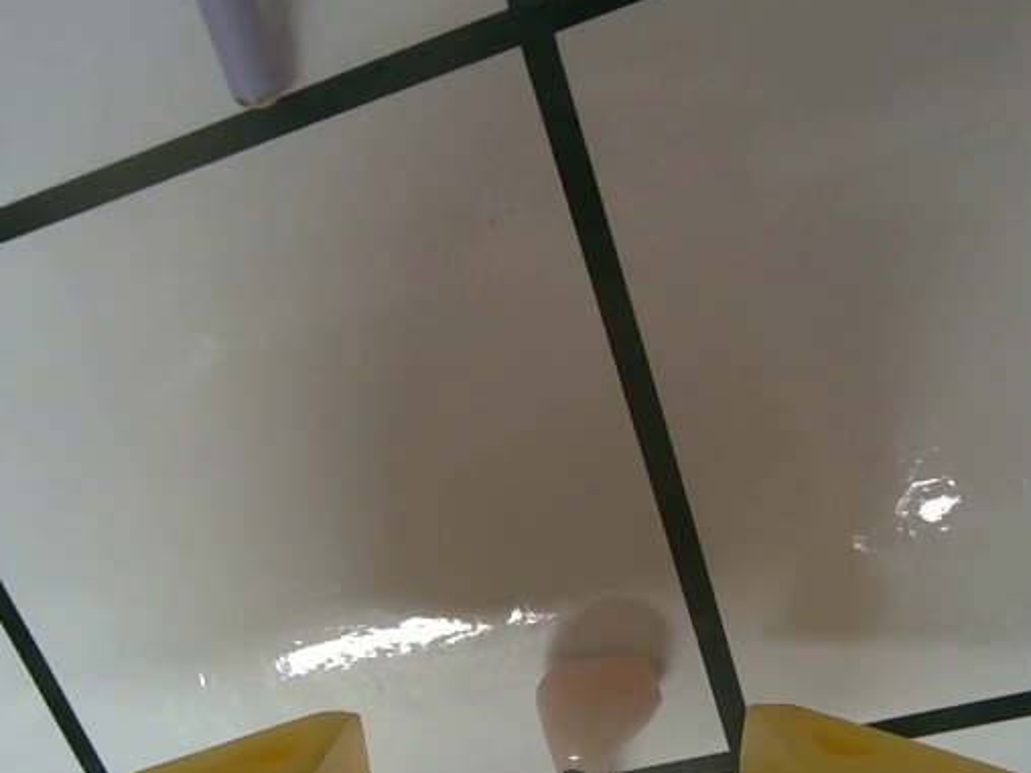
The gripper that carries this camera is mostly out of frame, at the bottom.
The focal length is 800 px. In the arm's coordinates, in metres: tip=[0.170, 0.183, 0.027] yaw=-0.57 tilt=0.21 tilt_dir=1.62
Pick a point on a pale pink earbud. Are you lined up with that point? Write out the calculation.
Pale pink earbud: pixel (595, 721)
Going straight down, the gripper lands at: (567, 667)
Gap right in the picture ≈ 0.003 m
Gap up in the picture ≈ -0.007 m
Picture right, in the arm's axes = (cos(yaw), sin(yaw)) = (cos(-0.57), sin(-0.57)) = (0.842, -0.540)
Picture up, in the arm's axes = (-sin(yaw), cos(yaw)) = (0.540, 0.842)
Move = gap right × picture right + gap up × picture up = 0.003 × (0.842, -0.540) + (-0.007) × (0.540, 0.842) = (-0.001, -0.008) m
Target = tip + move = (0.170, 0.183) + (-0.001, -0.008) = (0.169, 0.175) m
Distance to move = √((-0.001)² + (-0.008)²) = 0.008 m
Lined up (within 0.02 m)? 0.008 < 0.02, so yes
